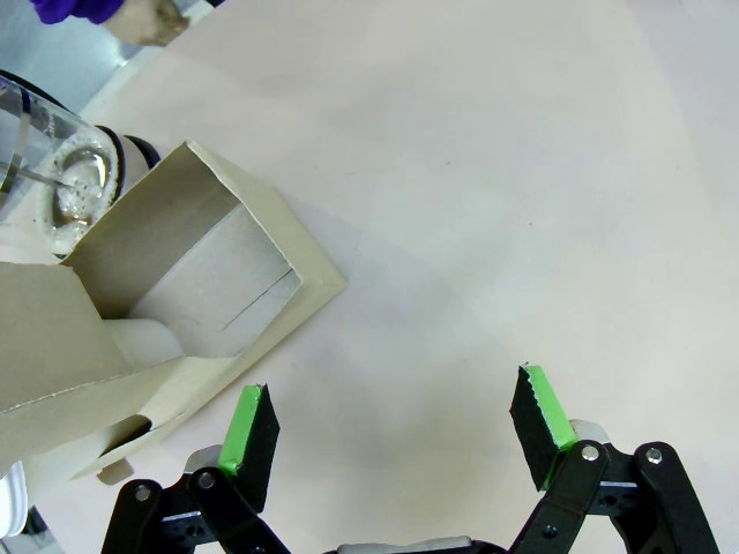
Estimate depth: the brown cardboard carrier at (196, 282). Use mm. About 256 mm from the camera.
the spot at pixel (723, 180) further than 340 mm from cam Nope
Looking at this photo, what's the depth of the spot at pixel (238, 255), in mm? Around 253 mm.
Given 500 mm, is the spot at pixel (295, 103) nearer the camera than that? Yep
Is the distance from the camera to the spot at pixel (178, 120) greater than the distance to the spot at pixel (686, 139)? Yep
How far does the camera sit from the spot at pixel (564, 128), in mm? 228 mm or so.
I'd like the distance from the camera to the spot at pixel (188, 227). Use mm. That's 236 mm.
